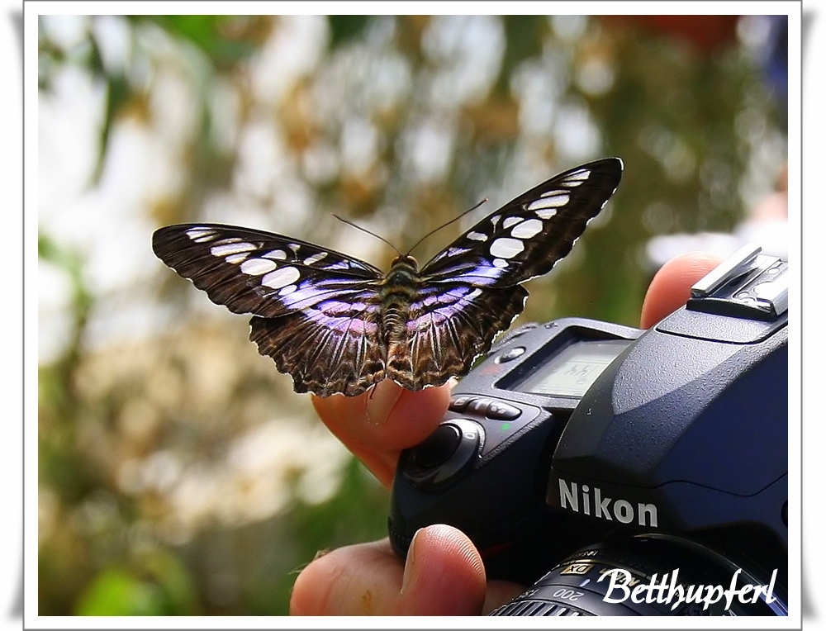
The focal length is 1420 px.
The dslr camera @ x=623, y=457 appears at a camera distance of 29.3 cm.
The z-distance from the camera to the camera lens @ x=652, y=581 is 28.7 cm.
From the viewpoint of this photo, the point at x=614, y=425 is 29.5 cm away.
The point at x=614, y=425 and the dslr camera @ x=623, y=457 sit about 0.7 cm from each other.
